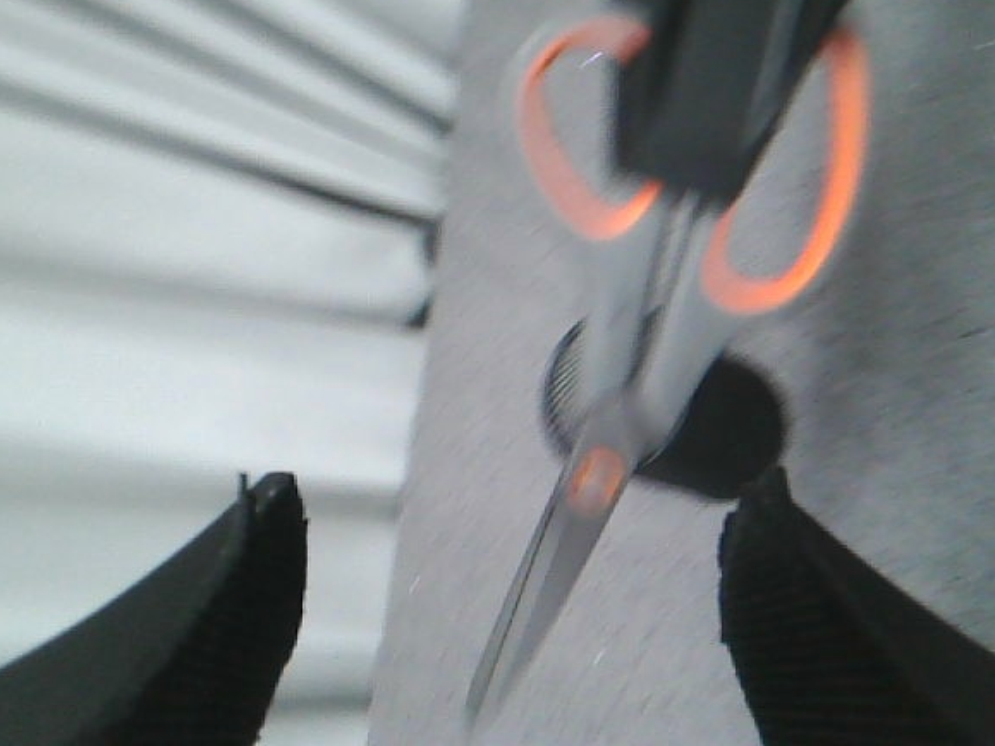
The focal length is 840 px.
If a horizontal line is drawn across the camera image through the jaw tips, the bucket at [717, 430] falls above it.
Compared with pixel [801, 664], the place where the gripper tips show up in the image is higher.
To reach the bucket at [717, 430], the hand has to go right.
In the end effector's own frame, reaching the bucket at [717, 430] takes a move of 10.3 cm right, 13.7 cm down and 27.3 cm forward.
